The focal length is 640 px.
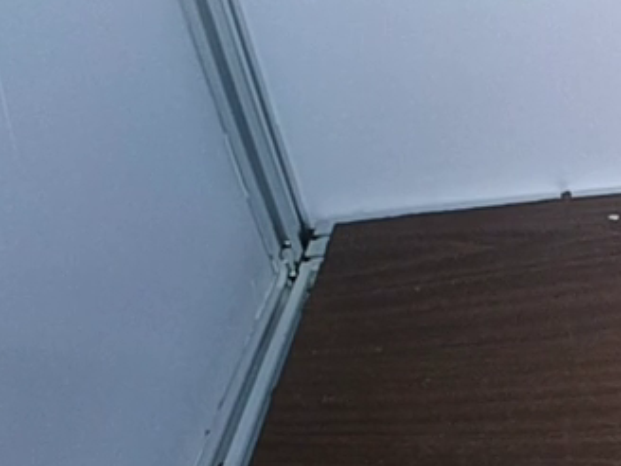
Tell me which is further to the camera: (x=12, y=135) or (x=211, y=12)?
(x=211, y=12)

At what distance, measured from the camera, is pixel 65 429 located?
0.261 m

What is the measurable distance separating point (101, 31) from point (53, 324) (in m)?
0.164

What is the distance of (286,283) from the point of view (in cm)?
47.3

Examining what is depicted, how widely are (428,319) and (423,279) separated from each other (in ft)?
0.136

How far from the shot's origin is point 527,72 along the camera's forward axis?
42.6 cm

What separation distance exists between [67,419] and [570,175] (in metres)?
0.382

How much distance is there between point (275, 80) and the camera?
1.570 ft

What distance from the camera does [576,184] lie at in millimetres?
455

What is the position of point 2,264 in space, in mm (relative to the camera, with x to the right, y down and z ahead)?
(-129, 11, 246)

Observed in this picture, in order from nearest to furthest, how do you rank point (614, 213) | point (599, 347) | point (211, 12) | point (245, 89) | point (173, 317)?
point (599, 347) → point (173, 317) → point (614, 213) → point (211, 12) → point (245, 89)

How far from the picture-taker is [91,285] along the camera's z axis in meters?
0.300

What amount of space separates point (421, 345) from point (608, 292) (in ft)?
0.370

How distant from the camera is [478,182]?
478 mm

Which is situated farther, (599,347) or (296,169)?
(296,169)

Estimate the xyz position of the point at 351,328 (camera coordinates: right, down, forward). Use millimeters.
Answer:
(24, 57, 374)

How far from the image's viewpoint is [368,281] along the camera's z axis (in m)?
0.410

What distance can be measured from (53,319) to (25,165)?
69 millimetres

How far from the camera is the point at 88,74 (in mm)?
318

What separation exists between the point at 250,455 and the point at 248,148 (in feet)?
0.828

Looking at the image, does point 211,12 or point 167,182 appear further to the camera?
point 211,12

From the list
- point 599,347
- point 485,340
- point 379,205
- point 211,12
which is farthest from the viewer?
point 379,205

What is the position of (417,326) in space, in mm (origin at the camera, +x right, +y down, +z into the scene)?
(61, 53, 356)
